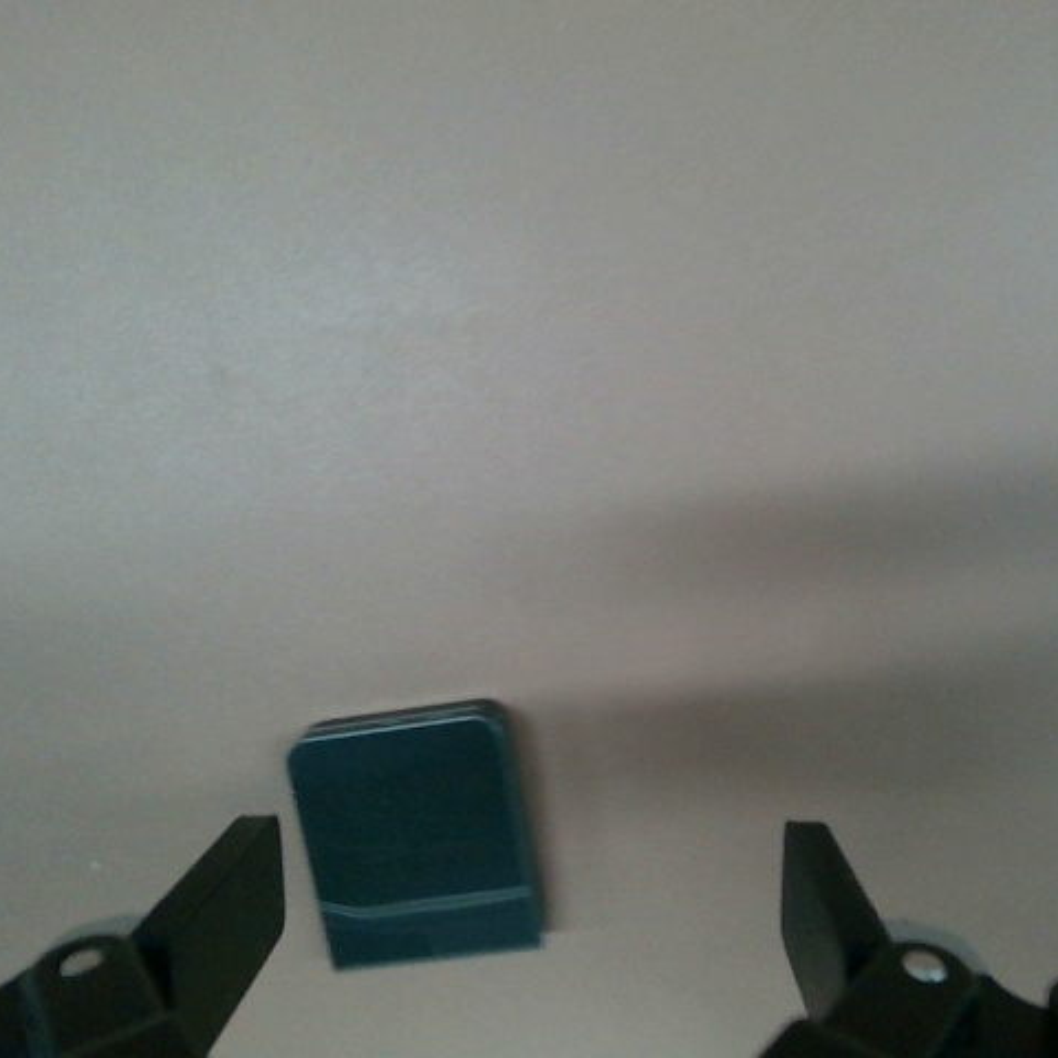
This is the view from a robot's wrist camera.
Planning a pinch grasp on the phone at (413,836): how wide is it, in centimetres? 7.3
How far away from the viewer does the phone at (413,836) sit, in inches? 10.7
